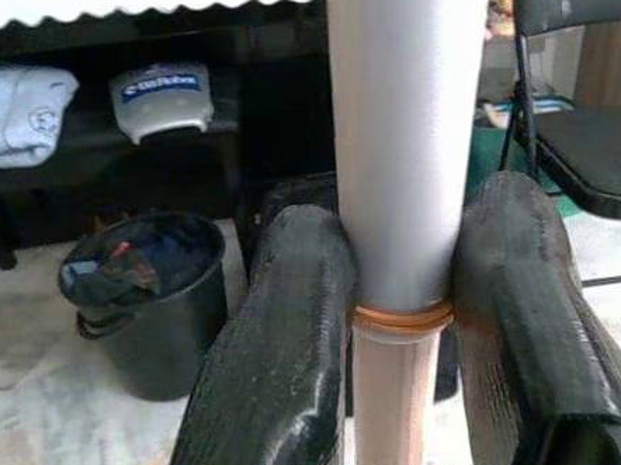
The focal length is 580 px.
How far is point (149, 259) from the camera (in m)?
1.05
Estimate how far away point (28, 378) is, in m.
1.19
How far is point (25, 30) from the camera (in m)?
1.03
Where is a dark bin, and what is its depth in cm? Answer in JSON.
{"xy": [156, 339], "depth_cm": 101.1}
